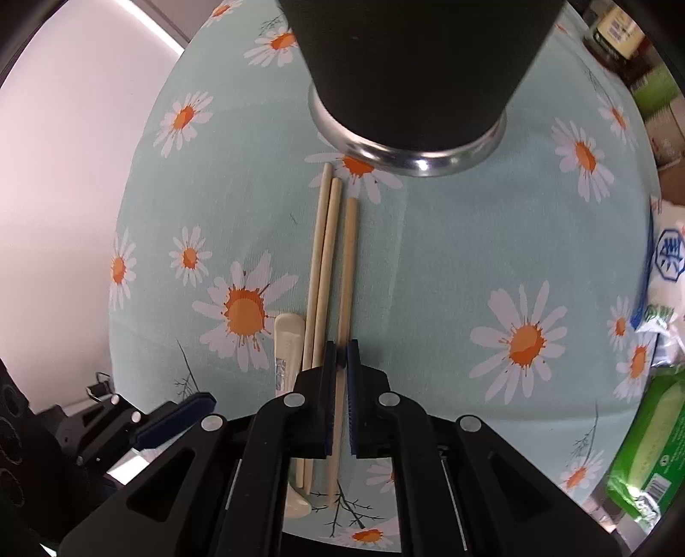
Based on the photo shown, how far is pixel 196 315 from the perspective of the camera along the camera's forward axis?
145 millimetres

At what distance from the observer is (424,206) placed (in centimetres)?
12.2

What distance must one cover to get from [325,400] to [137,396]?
0.20 meters

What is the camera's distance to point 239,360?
14.0cm

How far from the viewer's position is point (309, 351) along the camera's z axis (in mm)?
130

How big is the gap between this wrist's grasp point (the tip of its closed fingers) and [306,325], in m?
0.02

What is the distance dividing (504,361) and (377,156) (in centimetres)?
12.6

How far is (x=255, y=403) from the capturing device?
0.14m

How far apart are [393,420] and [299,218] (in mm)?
104

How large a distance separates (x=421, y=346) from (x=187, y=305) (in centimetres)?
14.0

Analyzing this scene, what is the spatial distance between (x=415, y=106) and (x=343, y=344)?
0.363 ft

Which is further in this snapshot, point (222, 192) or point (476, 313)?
point (222, 192)

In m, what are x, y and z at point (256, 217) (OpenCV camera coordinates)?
(-0.046, -0.037, 0.137)

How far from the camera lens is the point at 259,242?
0.14 m

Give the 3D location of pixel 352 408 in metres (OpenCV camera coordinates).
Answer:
(0.004, 0.040, 0.079)

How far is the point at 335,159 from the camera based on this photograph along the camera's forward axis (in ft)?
0.42

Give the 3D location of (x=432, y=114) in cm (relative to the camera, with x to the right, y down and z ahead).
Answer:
(3.5, -6.5, 8.0)

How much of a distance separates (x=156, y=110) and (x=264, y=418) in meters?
0.26

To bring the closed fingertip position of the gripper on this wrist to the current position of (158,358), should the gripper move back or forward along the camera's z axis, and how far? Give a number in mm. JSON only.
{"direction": "forward", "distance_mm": 24}

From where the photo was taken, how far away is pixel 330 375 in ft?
0.32

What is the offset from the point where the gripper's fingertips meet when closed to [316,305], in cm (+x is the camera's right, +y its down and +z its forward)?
(-1.3, -2.6, 0.1)

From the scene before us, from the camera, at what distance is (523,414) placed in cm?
11.2

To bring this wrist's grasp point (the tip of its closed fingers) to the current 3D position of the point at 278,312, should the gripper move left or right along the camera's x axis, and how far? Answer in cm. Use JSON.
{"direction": "left", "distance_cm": 3.3}

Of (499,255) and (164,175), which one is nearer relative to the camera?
(499,255)

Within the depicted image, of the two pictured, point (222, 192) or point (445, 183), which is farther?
point (222, 192)
